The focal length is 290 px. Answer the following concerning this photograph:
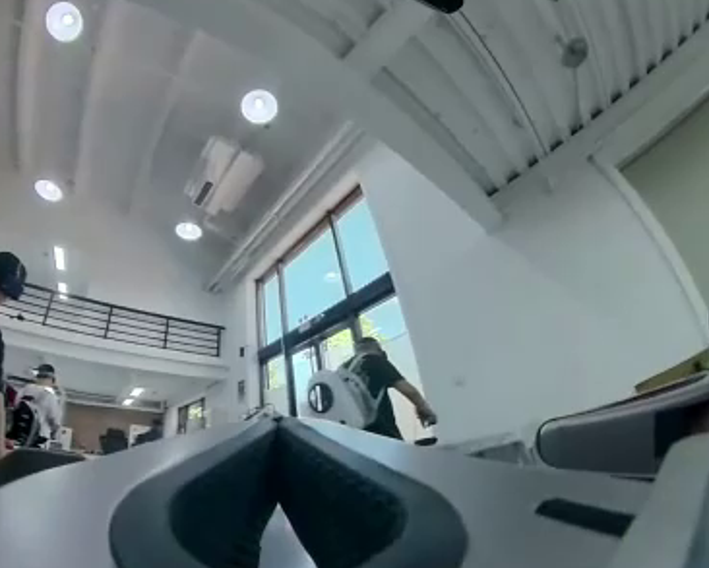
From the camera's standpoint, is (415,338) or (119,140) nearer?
(415,338)

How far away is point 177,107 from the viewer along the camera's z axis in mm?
4005

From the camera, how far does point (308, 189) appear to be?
5.017 m

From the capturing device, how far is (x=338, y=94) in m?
1.392

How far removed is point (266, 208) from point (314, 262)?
83.32 inches

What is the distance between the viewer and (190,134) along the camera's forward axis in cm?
453.3

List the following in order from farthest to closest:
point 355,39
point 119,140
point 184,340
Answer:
point 184,340 → point 119,140 → point 355,39

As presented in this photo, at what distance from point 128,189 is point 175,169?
1.405m

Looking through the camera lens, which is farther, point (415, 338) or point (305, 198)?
point (305, 198)

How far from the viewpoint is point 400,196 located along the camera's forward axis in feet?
12.103

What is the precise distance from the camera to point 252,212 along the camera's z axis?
6.385 m

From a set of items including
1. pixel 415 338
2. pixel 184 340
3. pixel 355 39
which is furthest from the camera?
pixel 184 340

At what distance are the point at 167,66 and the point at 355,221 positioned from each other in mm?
4154

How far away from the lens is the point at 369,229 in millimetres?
4498

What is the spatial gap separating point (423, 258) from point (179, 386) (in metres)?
6.174

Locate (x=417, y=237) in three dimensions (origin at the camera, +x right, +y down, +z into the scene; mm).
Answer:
(723, -522, 3384)

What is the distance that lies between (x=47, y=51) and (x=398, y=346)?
747.8cm

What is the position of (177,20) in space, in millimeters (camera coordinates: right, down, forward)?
(-676, -1157, 827)

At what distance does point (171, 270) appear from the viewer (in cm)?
606.9

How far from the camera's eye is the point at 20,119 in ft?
9.126

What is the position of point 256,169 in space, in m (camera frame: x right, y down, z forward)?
(-1.696, -2.098, 4.849)

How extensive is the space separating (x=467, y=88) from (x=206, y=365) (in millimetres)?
6528

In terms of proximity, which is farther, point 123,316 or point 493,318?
point 123,316
